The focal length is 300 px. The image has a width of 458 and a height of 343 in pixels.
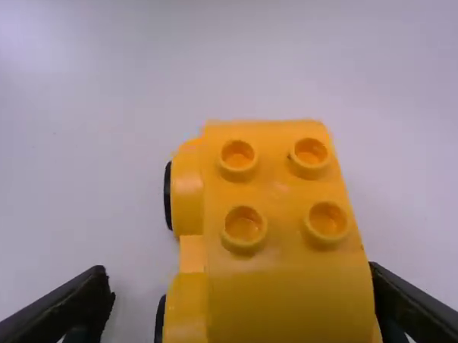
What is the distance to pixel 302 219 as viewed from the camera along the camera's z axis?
73 millimetres

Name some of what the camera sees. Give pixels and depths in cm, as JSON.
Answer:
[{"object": "yellow car", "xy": [284, 297], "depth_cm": 6.7}]

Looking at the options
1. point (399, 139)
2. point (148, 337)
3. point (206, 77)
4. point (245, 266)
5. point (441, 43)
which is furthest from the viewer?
point (441, 43)

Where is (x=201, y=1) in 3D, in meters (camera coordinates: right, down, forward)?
(-0.019, -0.122, 0.212)

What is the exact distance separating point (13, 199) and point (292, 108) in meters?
0.137

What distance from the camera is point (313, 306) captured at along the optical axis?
66mm

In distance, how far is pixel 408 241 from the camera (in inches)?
4.72

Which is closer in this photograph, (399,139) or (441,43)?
(399,139)

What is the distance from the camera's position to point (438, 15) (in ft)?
0.696

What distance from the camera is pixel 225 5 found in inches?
8.29

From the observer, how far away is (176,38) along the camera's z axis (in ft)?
0.617

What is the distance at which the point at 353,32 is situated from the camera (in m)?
0.198

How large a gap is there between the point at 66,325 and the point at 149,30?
0.177 metres

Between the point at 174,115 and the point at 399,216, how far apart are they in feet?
0.378

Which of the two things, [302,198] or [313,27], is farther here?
[313,27]

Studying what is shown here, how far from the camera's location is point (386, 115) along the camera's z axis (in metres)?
0.158

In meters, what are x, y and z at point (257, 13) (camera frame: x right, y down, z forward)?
(0.020, -0.111, 0.206)

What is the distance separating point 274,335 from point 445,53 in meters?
0.212
